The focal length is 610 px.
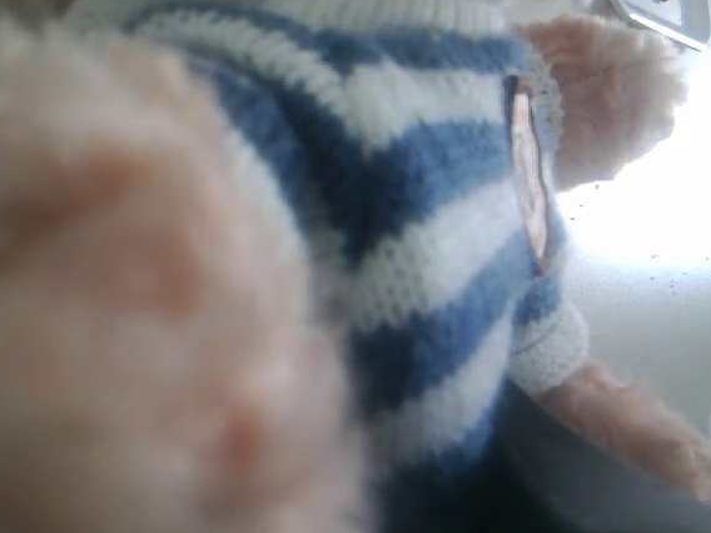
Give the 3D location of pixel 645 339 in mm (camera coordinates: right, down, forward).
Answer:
(176, 44, 375)

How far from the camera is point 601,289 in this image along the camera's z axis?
0.343 meters

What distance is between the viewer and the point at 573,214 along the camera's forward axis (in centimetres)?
32.9

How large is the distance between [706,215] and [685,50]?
0.128 meters

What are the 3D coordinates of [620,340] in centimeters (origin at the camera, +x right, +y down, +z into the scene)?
(15.1, 4.2, 35.4)

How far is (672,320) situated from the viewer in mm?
405

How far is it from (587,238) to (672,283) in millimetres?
115

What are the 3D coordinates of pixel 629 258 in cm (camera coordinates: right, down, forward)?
(16.5, -0.5, 37.0)

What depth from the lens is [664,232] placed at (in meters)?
0.408

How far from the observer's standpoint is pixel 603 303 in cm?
34.3

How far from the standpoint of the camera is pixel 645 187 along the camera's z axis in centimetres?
39.4

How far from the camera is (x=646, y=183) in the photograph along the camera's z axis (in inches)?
15.59

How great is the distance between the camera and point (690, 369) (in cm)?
41.7

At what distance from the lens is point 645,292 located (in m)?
0.381
